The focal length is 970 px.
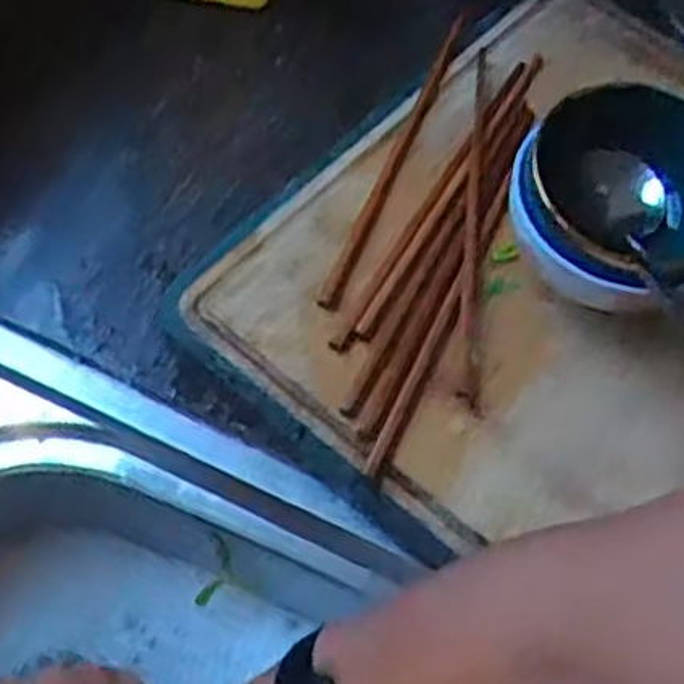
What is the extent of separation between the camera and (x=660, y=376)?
0.499 m

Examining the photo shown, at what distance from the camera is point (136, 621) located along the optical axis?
1.874 ft

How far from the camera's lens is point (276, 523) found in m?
0.504

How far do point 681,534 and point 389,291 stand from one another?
272mm

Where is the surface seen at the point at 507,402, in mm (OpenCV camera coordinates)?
(85, 31, 501)

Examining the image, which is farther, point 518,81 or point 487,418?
point 518,81

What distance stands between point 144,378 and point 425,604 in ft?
0.747

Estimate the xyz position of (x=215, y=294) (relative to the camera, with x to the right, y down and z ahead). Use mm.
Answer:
(-68, -26, 521)

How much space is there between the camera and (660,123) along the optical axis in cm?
51.2

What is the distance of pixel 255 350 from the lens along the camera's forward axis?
1.676ft

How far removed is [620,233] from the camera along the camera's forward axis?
50.6 centimetres

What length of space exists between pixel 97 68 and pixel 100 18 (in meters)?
0.031

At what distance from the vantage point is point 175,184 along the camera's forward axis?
59.8 centimetres

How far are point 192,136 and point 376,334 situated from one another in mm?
191

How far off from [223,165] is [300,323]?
5.59 inches

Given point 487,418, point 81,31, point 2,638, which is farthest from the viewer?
point 81,31

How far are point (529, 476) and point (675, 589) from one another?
205 mm

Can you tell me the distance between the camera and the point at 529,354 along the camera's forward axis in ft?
1.670

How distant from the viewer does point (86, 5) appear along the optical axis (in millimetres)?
605

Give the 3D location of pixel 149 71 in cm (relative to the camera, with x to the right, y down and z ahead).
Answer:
(-12.5, -17.5, 62.2)

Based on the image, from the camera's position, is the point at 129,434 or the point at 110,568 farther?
the point at 110,568

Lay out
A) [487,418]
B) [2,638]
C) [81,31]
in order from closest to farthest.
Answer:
1. [487,418]
2. [2,638]
3. [81,31]

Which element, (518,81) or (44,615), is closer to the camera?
(44,615)
